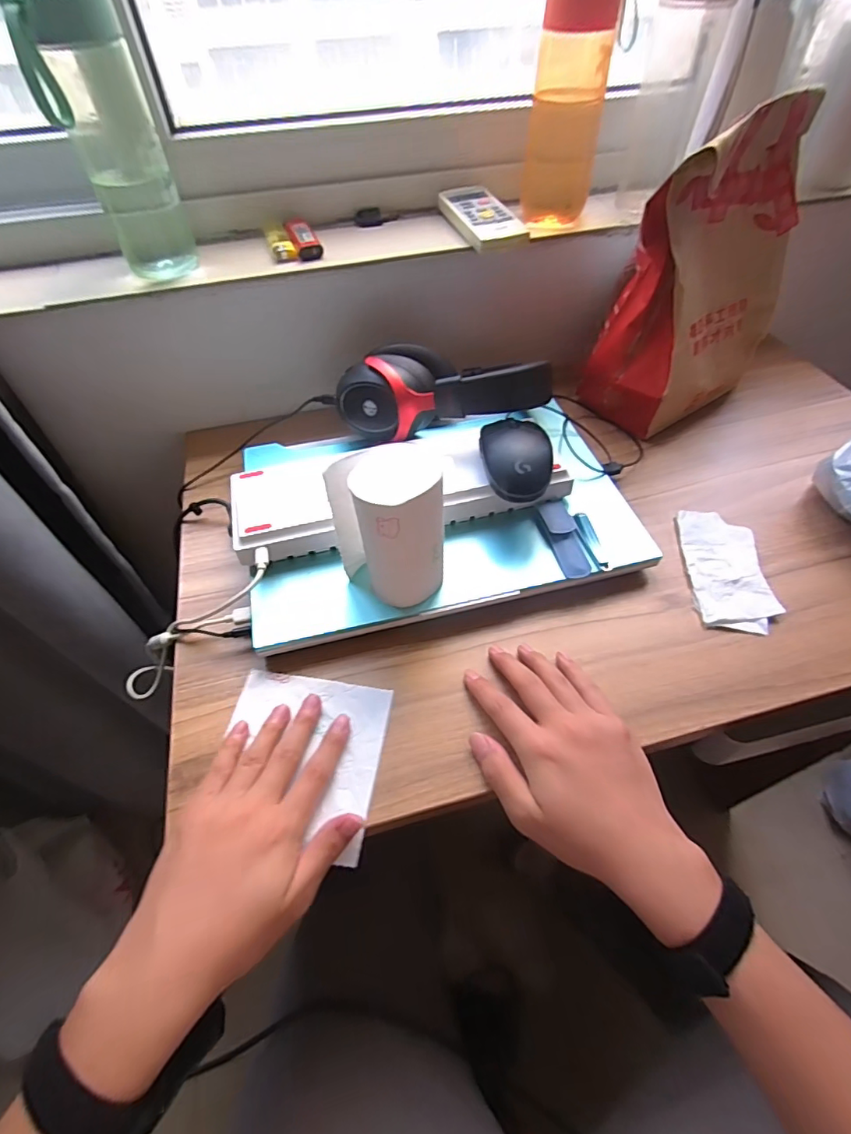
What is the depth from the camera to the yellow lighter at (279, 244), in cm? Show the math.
Edge pixels: (272, 227), (288, 263)
Actual size across the view ≈ 4.1 cm
Size in pixels = √((288 − 272)² + (263 − 227)²) = 39 px
Focal length ≈ 500 px
Distance from the camera = focal length × actual size / size in pixels = 500 × 4.1 / 39 = 52.6 cm
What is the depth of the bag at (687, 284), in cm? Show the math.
Edge pixels: (774, 97), (644, 439)
Actual size across the view ≈ 38.1 cm
Size in pixels = √((774 − 644)² + (439 − 97)²) = 366 px
Distance from the camera = focal length × actual size / size in pixels = 500 × 38.1 / 366 = 52.0 cm
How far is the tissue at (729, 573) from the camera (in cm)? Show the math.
Edge pixels: (703, 512), (750, 634)
Actual size across the view ≈ 11.9 cm
Size in pixels = √((750 − 703)² + (634 − 512)²) = 131 px
Distance from the camera = focal length × actual size / size in pixels = 500 × 11.9 / 131 = 45.4 cm
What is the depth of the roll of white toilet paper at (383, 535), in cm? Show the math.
Edge pixels: (398, 443), (398, 609)
Actual size across the view ≈ 12.7 cm
Size in pixels = 609 − 443 = 166 px
Distance from the camera = focal length × actual size / size in pixels = 500 × 12.7 / 166 = 38.3 cm
